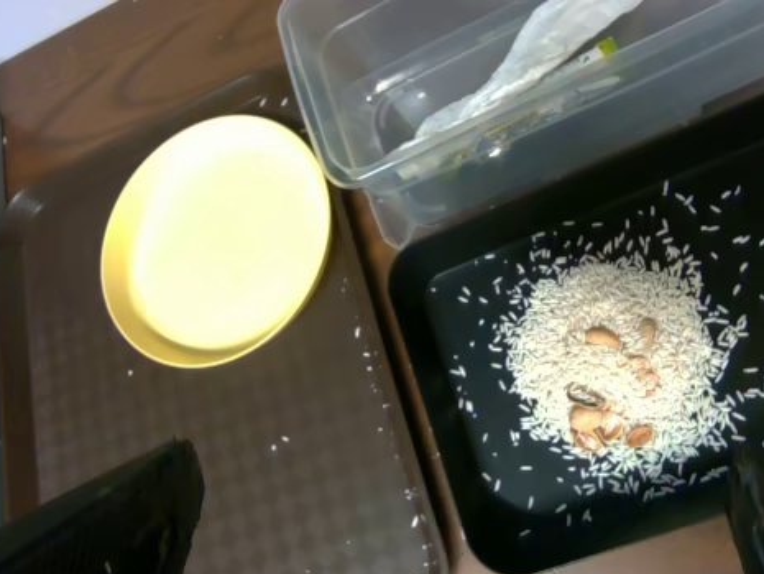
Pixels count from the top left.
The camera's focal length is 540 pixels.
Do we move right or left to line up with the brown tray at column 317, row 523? Left
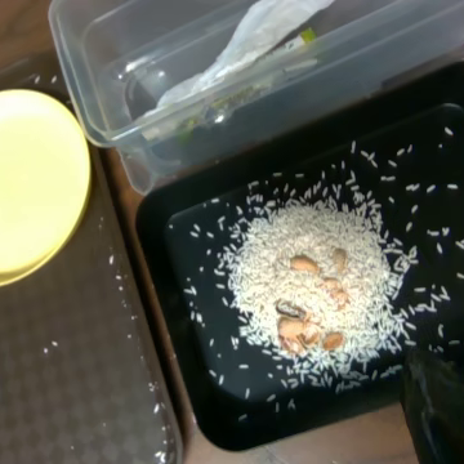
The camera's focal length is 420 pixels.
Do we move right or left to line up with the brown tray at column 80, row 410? Left
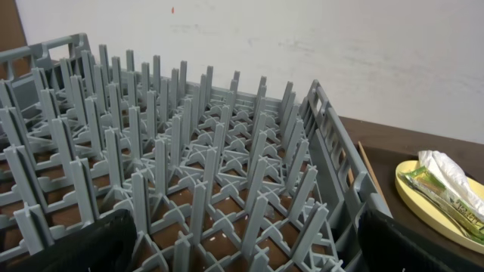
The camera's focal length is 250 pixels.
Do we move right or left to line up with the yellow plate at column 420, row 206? Right
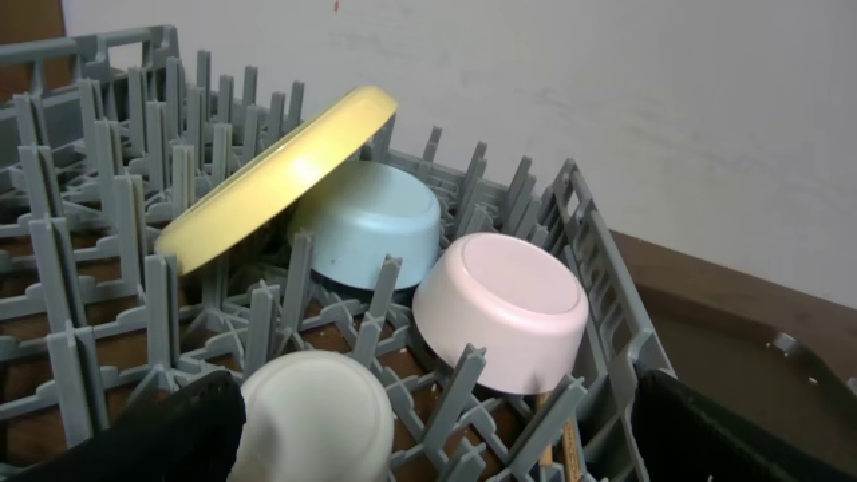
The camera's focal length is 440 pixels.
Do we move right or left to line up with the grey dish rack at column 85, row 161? Left
